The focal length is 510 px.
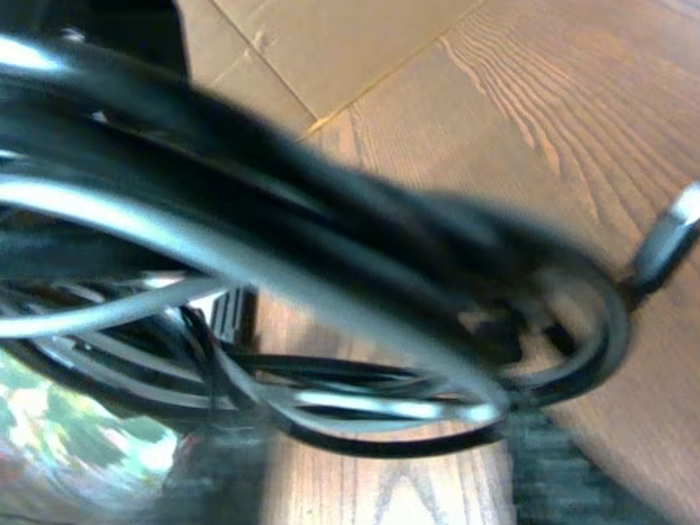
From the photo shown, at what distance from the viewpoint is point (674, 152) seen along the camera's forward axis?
15.01 inches

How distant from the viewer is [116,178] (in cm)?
7.5

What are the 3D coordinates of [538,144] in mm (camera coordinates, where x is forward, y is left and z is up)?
(496, -189, 118)

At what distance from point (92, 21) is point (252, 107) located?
82.8 centimetres

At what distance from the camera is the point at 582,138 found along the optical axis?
46.0 centimetres

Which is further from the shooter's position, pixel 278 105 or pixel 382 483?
pixel 278 105

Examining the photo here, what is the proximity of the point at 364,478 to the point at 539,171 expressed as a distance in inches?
12.35

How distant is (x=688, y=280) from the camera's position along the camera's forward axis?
312 millimetres

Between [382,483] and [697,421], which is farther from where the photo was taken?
[382,483]

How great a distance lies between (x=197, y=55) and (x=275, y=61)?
132 millimetres

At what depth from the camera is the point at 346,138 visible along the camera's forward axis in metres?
0.826

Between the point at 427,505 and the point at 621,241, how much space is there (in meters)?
0.232

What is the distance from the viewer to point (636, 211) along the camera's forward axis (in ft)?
1.218

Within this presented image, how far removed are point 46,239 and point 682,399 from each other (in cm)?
31.3

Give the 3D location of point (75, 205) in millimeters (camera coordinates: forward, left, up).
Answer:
(75, 40, 8)

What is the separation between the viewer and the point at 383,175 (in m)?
0.663

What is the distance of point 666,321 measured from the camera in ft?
1.004

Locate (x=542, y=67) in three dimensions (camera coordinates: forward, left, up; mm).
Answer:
(580, -228, 230)

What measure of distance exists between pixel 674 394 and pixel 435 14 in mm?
742

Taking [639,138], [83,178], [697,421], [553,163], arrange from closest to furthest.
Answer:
[83,178] → [697,421] → [639,138] → [553,163]

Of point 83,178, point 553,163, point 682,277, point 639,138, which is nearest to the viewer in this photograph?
point 83,178

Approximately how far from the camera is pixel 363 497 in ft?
1.224

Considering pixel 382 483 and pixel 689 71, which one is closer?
pixel 382 483
